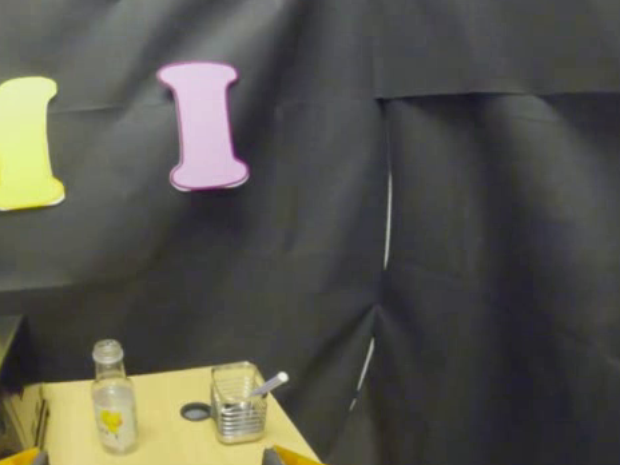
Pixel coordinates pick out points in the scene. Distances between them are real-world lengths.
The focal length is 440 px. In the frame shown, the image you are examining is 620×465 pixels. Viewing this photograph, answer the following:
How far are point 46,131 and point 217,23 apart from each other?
17.82 inches

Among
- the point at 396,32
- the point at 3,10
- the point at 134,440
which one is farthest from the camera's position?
the point at 396,32

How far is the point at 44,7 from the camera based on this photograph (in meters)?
0.647

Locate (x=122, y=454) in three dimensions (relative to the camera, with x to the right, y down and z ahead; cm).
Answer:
(-24.3, 35.6, 47.6)

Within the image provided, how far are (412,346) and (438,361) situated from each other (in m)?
0.093

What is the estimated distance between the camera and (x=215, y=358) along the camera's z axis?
2.964ft

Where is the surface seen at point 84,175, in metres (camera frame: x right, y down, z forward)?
(-0.419, -0.136, 0.728)

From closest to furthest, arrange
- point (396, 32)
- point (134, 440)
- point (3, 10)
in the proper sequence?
point (134, 440) → point (3, 10) → point (396, 32)

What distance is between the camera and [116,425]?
1.542 feet

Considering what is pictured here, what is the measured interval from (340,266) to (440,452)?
54.6 cm

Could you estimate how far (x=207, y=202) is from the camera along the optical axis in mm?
847

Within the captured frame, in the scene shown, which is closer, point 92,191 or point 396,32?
point 92,191

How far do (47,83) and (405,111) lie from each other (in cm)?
76.3

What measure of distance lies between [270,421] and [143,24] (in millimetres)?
886

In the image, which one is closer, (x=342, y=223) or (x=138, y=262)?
(x=138, y=262)

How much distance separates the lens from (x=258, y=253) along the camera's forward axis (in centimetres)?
91.3

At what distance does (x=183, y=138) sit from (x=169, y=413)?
585mm

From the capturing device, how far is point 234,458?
512mm

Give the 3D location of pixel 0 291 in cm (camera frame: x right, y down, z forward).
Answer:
(-59.4, 12.0, 65.7)

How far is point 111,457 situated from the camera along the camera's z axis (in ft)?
1.526

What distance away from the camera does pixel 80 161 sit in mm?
722

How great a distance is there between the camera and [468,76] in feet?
2.515

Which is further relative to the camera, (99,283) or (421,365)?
(421,365)
